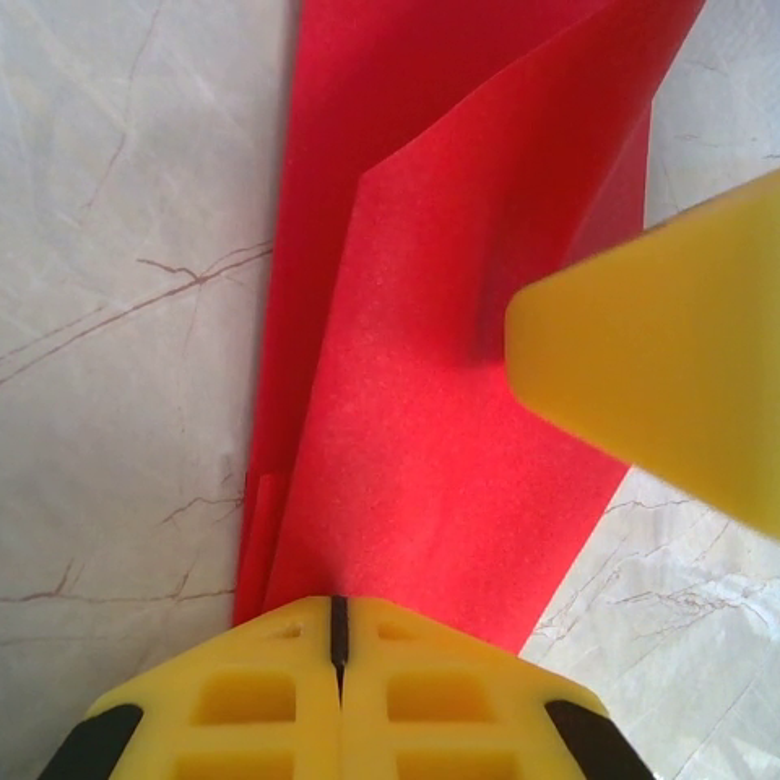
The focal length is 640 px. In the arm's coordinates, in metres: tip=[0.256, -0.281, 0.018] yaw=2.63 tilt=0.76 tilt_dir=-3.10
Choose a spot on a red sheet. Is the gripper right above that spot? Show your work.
Red sheet: pixel (468, 137)
Going straight down, the gripper lands at: (325, 625)
Error right in the image ~ 0.022 m
Error up in the image ~ 0.073 m
Image right, in the arm's axes = (cos(yaw), sin(yaw)) = (cos(2.63), sin(2.63)) = (-0.872, 0.490)
Image up, in the arm's axes = (-sin(yaw), cos(yaw)) = (-0.490, -0.872)
Move = error right * image right + error up * image up = 0.022 * (-0.872, 0.490) + 0.073 * (-0.490, -0.872) = (-0.055, -0.053) m
New position = tip + move = (0.256, -0.281) + (-0.055, -0.053) = (0.201, -0.334) m
Length of the move = sqrt((-0.055)**2 + (-0.053)**2) = 0.076 m
Lined up (within 0.02 m)? 0.076 >= 0.02, so no
